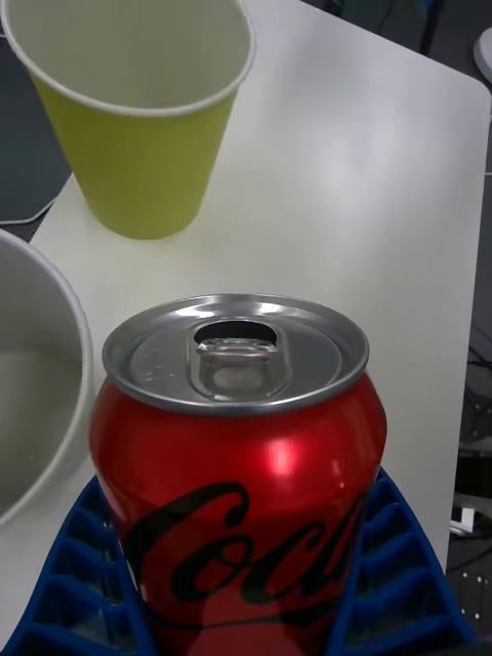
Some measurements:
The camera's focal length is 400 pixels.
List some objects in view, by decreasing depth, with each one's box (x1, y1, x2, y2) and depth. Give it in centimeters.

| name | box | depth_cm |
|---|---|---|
| yellow-green paper cup | [2, 0, 254, 239] | 50.2 |
| white paper cup | [0, 231, 93, 525] | 44.1 |

